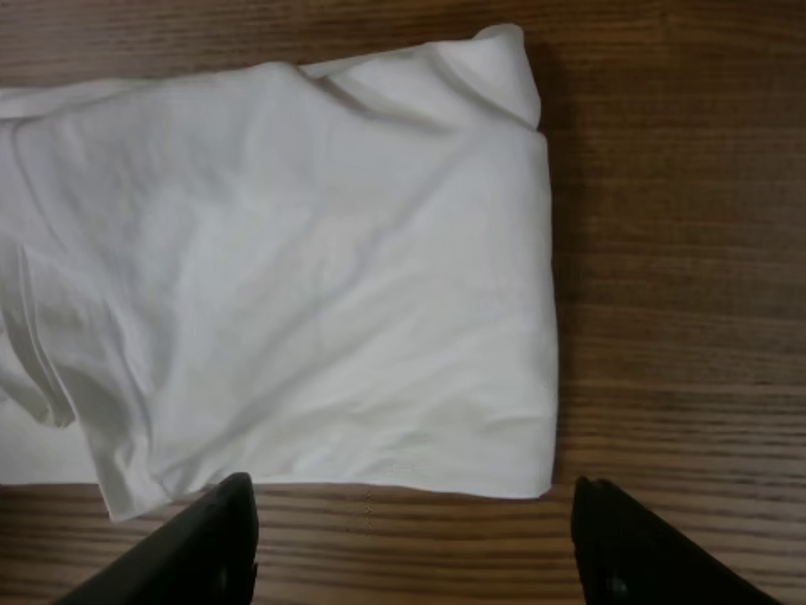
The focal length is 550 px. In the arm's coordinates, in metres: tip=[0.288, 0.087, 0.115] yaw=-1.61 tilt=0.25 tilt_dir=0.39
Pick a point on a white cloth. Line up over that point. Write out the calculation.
White cloth: pixel (269, 224)
Where the gripper would land: (460, 329)
Gap right in the picture: about -0.076 m
Gap up in the picture: about 0.039 m
Picture right, in the arm's axes = (cos(yaw), sin(yaw)) = (cos(-1.61), sin(-1.61)) = (-0.039, -0.999)
Picture up, in the arm's axes = (-sin(yaw), cos(yaw)) = (0.999, -0.039)
Move = gap right * picture right + gap up * picture up = -0.076 * (-0.039, -0.999) + 0.039 * (0.999, -0.039) = (0.042, 0.074) m
New position = tip + move = (0.288, 0.087) + (0.042, 0.074) = (0.330, 0.161) m
Distance to move = sqrt(0.042^2 + 0.074^2) = 0.085 m
Already lined up (within 0.02 m)? 0.085 >= 0.02, so no
